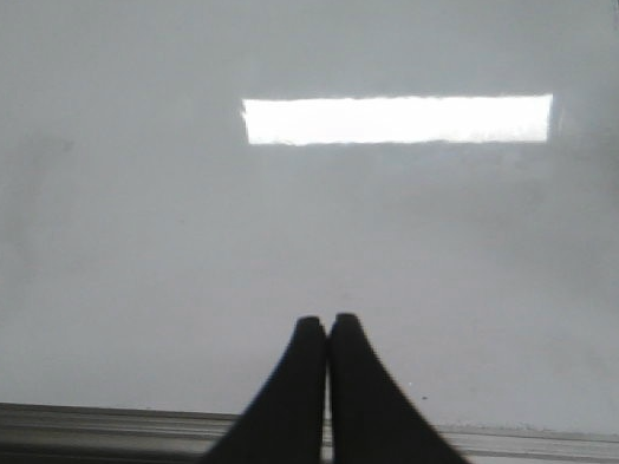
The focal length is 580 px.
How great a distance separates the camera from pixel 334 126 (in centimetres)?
31.7

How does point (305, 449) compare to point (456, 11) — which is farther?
point (456, 11)

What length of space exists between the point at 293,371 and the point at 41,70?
1.038 feet

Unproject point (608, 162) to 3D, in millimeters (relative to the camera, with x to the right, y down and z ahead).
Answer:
(156, -36, 297)

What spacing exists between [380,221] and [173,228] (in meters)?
0.11

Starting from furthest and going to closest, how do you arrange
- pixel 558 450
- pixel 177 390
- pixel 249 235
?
pixel 249 235
pixel 177 390
pixel 558 450

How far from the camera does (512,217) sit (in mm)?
293

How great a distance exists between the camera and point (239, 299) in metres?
0.29

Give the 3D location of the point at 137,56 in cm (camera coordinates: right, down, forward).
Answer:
(-10.1, -10.3, 34.0)

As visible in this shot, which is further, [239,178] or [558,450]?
[239,178]

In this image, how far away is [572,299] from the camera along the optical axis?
278 millimetres

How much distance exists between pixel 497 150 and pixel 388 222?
7.2 centimetres

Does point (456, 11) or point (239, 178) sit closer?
point (239, 178)

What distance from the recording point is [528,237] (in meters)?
0.29

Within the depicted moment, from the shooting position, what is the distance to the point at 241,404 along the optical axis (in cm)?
27.7

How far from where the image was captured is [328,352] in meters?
0.10

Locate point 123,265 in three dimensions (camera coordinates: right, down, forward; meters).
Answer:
(-0.095, 0.017, 0.302)

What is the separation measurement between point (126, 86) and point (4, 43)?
3.30 inches

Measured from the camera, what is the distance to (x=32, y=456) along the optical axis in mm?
276

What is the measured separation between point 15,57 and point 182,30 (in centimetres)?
9.9

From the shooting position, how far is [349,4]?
1.117ft

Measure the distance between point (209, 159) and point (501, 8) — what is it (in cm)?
19.1

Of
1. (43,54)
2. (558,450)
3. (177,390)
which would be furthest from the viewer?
(43,54)
